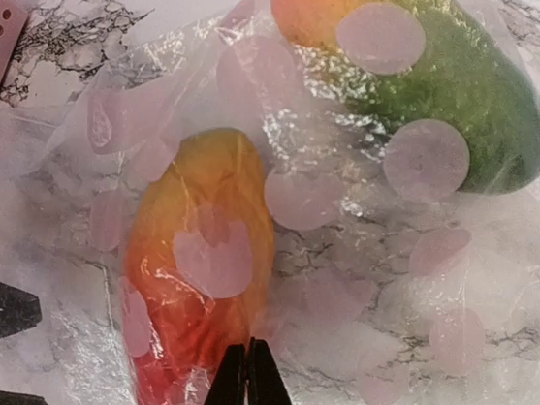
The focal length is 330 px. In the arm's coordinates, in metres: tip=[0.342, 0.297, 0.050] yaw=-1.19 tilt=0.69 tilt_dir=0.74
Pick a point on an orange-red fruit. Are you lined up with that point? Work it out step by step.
Orange-red fruit: at (198, 248)
Spot straight below the gripper: (270, 325)
Gap right in the image: about -0.010 m
Gap up in the image: about 0.033 m
Image right, in the arm's axes = (cos(yaw), sin(yaw)) = (cos(-1.19), sin(-1.19)) = (0.372, -0.928)
Image up, in the arm's axes = (-sin(yaw), cos(yaw)) = (0.928, 0.372)
Move = gap right * image right + gap up * image up = -0.010 * (0.372, -0.928) + 0.033 * (0.928, 0.372) = (0.027, 0.022) m
Goal = tip + move = (0.342, 0.297) + (0.027, 0.022) = (0.369, 0.319) m
Length of the move = sqrt(0.027^2 + 0.022^2) = 0.035 m
Lined up (within 0.02 m)? 0.035 >= 0.02, so no
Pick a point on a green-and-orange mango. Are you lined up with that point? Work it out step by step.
Green-and-orange mango: at (450, 83)
Spot straight below the gripper: (270, 325)
Gap right in the image: about 0.063 m
Gap up in the image: about 0.077 m
Image right, in the arm's axes = (cos(yaw), sin(yaw)) = (cos(-1.19), sin(-1.19)) = (0.372, -0.928)
Image up, in the arm's axes = (-sin(yaw), cos(yaw)) = (0.928, 0.372)
Move = gap right * image right + gap up * image up = 0.063 * (0.372, -0.928) + 0.077 * (0.928, 0.372) = (0.095, -0.030) m
Goal = tip + move = (0.342, 0.297) + (0.095, -0.030) = (0.437, 0.267) m
Length of the move = sqrt(0.095^2 + (-0.030)^2) = 0.100 m
Lined up (within 0.02 m)? 0.100 >= 0.02, so no
